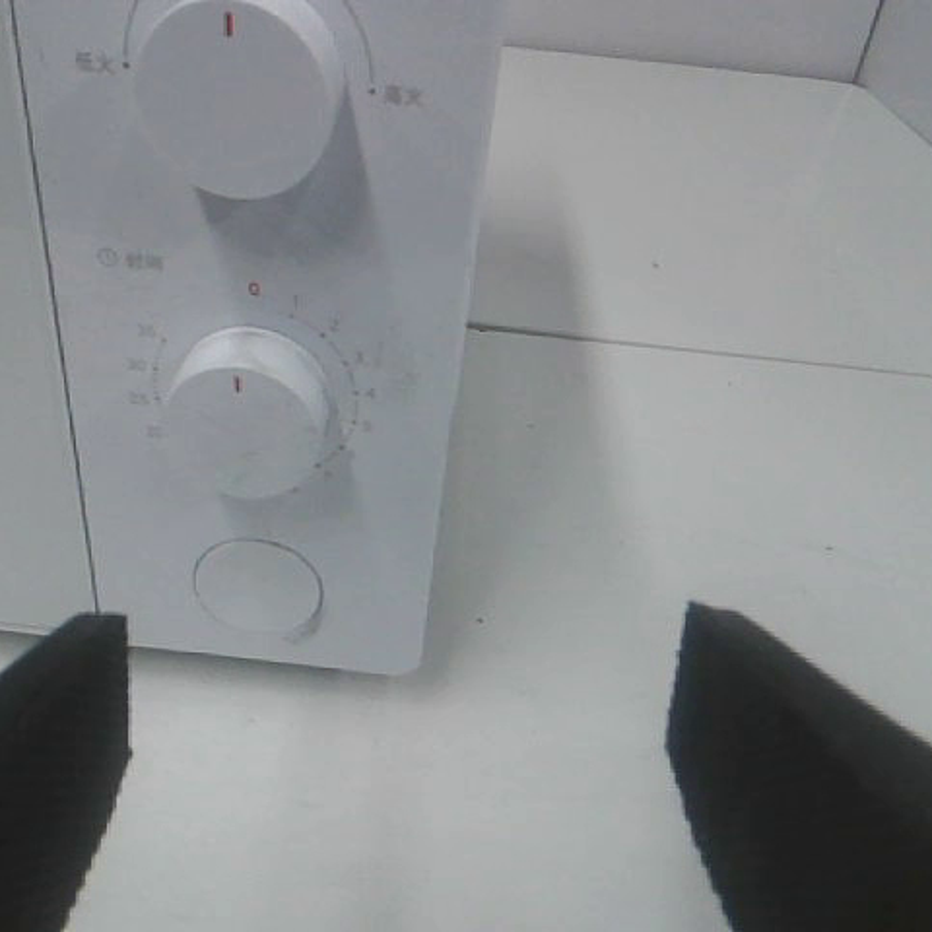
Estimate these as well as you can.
shift to point the jaws at the microwave at pixel (127, 261) ... left: 5.9cm, then up: 2.9cm
fingers to the microwave at pixel (127, 261) forward along the gripper's axis ... 11.7cm
